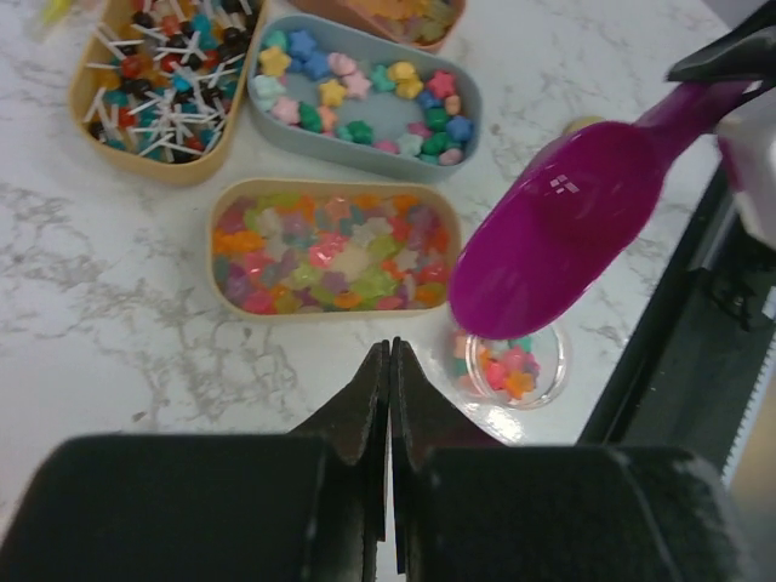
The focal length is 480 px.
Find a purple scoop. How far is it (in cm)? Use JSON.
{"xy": [583, 199], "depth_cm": 22.3}
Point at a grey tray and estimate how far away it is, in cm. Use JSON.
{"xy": [386, 112], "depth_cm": 41.8}
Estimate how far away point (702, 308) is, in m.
0.49
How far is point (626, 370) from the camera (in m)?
0.46
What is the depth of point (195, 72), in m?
0.37
